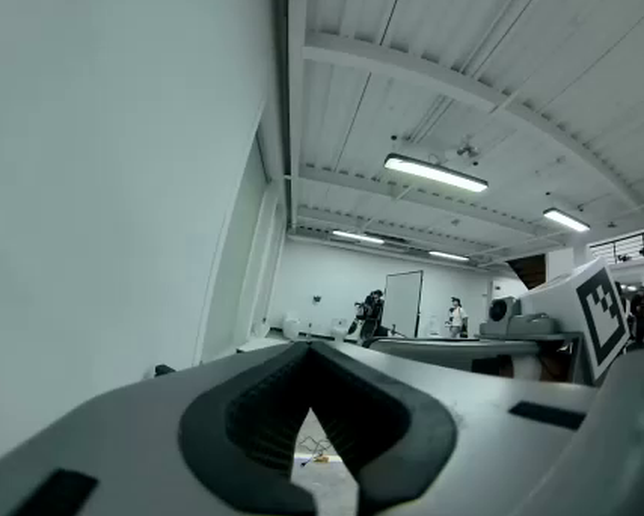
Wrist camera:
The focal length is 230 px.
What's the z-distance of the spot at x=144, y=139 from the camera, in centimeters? Estimated at 41 centimeters.
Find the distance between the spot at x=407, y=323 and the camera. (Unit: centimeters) I'd estimate 323 centimeters.
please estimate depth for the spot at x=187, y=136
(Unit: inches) Estimated at 23 inches.
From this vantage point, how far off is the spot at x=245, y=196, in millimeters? Roughly 2187 millimeters from the viewpoint.
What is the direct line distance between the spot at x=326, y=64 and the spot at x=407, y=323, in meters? roughly 3.32 meters
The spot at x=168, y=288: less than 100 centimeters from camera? Yes
